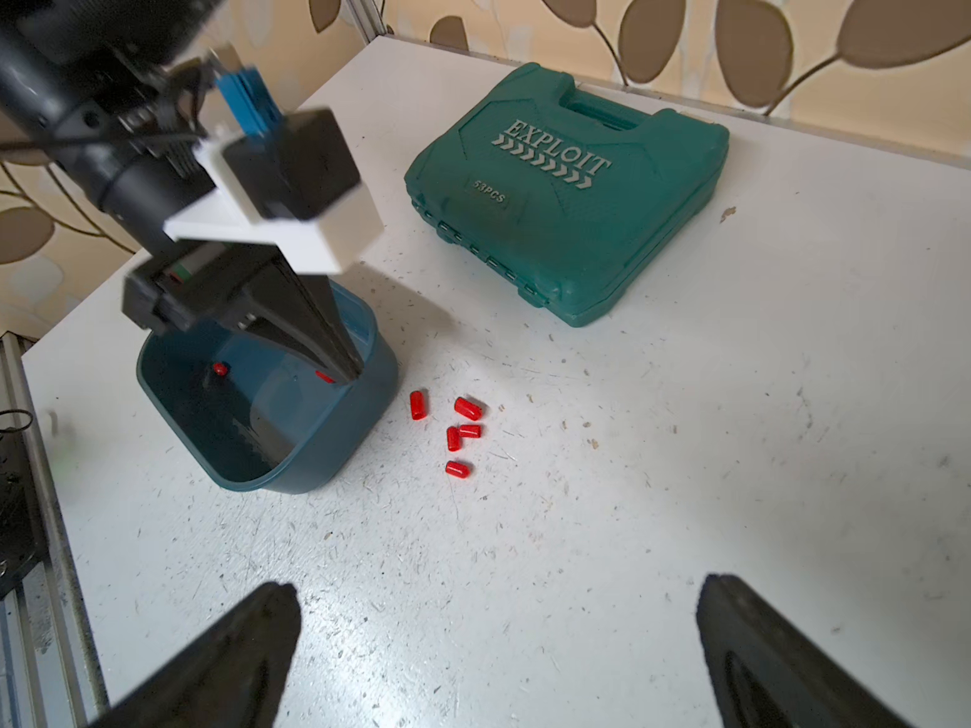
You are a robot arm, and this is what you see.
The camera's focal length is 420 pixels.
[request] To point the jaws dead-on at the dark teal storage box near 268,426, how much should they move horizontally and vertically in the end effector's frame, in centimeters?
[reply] Left 20.9 cm; down 13.3 cm.
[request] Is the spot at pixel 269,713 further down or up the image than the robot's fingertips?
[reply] Down.
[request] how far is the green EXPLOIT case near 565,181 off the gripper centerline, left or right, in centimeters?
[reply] Right 6.1 cm.
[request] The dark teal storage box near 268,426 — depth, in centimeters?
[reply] Roughly 39.4 cm.
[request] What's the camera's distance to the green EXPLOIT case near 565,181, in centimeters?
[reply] Roughly 35.1 cm.
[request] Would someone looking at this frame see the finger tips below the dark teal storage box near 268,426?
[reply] Yes.
